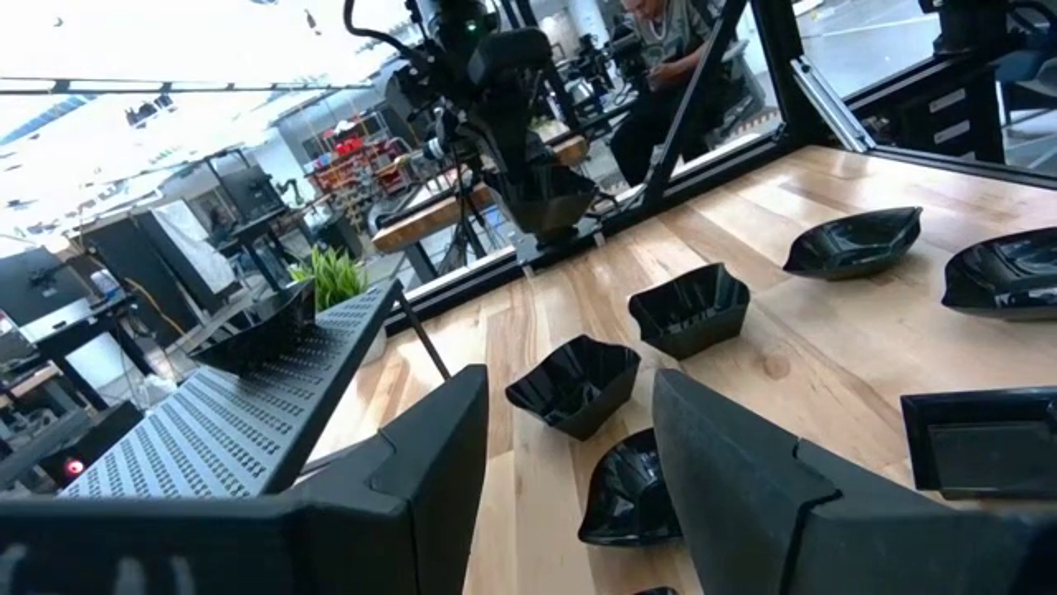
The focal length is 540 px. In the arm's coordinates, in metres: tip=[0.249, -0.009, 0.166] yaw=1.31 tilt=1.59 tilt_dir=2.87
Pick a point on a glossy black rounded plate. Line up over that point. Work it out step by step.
Glossy black rounded plate: at (856, 245)
Where the gripper would land: below the picture
Offset right in the picture ≈ 0.203 m
Offset up in the picture ≈ 0.313 m
Picture right, in the arm's axes = (cos(yaw), sin(yaw)) = (cos(1.31), sin(1.31)) = (0.258, 0.966)
Picture up, in the arm's axes = (-sin(yaw), cos(yaw)) = (-0.966, 0.258)
Move = offset right · picture right + offset up · picture up = 0.203 · (0.258, 0.966) + 0.313 · (-0.966, 0.258) = (-0.250, 0.277) m
New position = tip + move = (0.249, -0.009) + (-0.250, 0.277) = (-0.001, 0.268) m
Length of the move = √((-0.250)² + 0.277²) = 0.373 m
Already lined up (within 0.02 m)? 0.373 ≥ 0.02, so no
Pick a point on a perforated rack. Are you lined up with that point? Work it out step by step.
Perforated rack: at (222, 443)
Where the gripper would land: below the picture
Offset right in the picture ≈ -0.239 m
Offset up in the picture ≈ 0.183 m
Picture right, in the arm's axes = (cos(yaw), sin(yaw)) = (cos(1.31), sin(1.31)) = (0.258, 0.966)
Picture up, in the arm's axes = (-sin(yaw), cos(yaw)) = (-0.966, 0.258)
Move = offset right · picture right + offset up · picture up = -0.239 · (0.258, 0.966) + 0.183 · (-0.966, 0.258) = (-0.238, -0.184) m
New position = tip + move = (0.249, -0.009) + (-0.238, -0.184) = (0.011, -0.193) m
Length of the move = √((-0.238)² + (-0.184)²) = 0.301 m
Lined up (within 0.02 m)? 0.301 ≥ 0.02, so no
